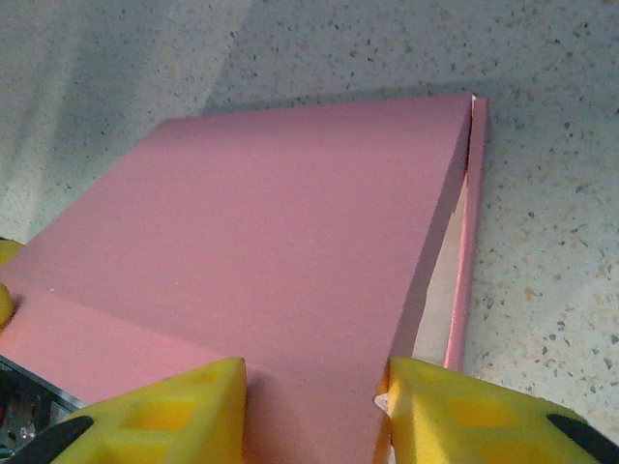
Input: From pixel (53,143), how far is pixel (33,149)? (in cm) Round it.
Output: 4 cm
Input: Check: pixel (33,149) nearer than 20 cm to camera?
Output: Nope
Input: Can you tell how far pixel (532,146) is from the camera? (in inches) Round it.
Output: 7 in
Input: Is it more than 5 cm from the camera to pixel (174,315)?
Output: Yep
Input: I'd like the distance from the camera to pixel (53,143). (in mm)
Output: 373 mm
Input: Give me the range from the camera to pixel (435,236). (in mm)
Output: 116 mm
